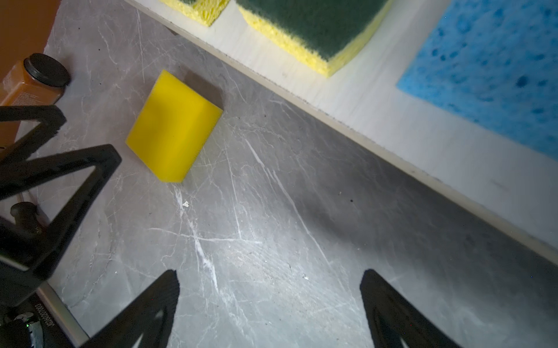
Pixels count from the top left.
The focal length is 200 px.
gripper lateral delta to the blue sponge near (483, 69) (m; count left as positive)	-0.076
gripper-frame offset to the brown bottle near (41, 69) (m; use signs: + is left and down and forward)	(+0.321, -0.081, +0.246)
Hand cam up/down from the gripper's centerline for the blue sponge near (483, 69)	up
remaining stroke from the gripper tips to the blue sponge near (483, 69) (m)	0.015
